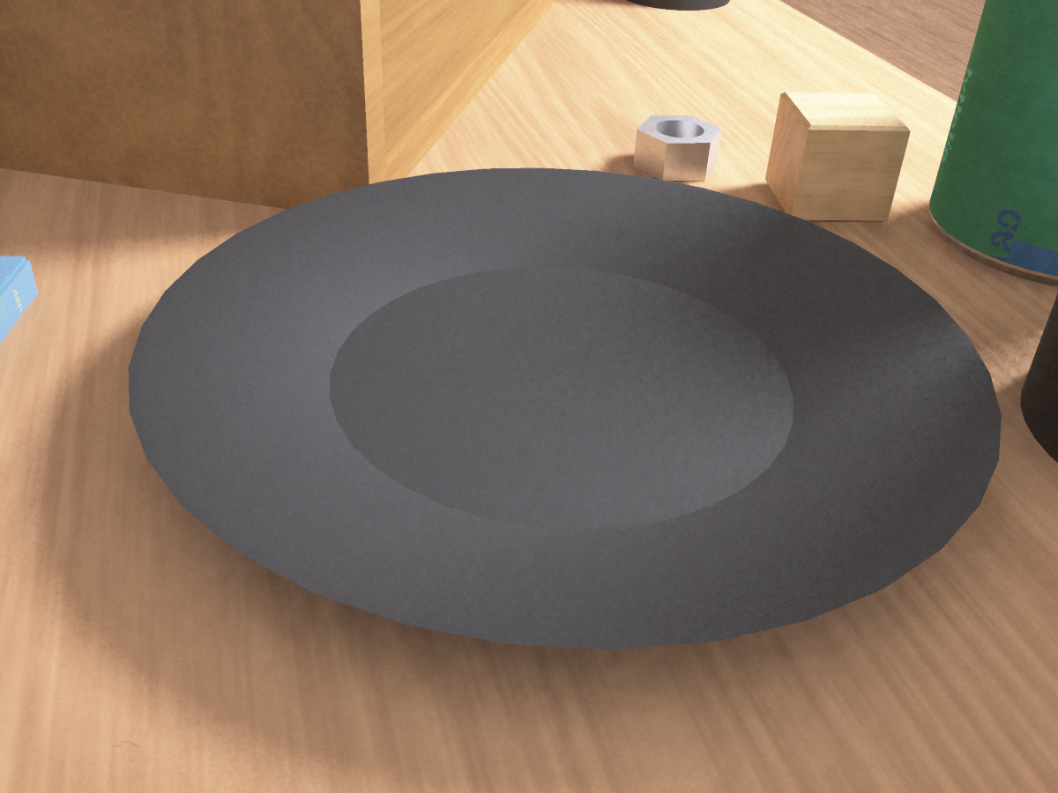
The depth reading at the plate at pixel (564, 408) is 23.7 centimeters.
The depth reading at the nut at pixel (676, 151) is 34.9 centimeters.
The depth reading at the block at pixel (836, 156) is 32.0 centimeters.
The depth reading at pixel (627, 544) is 19.6 centimeters.
